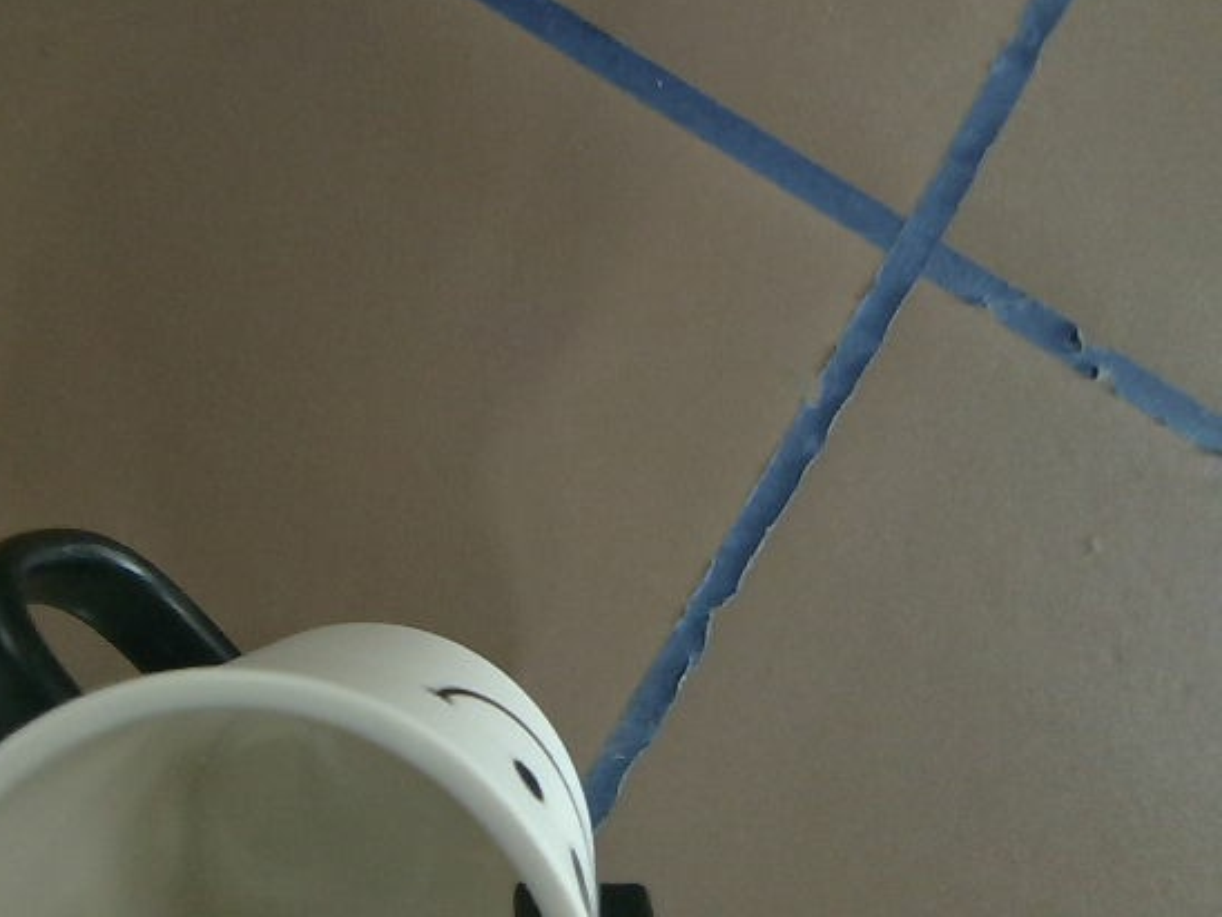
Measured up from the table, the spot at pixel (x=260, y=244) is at 0.0 centimeters.
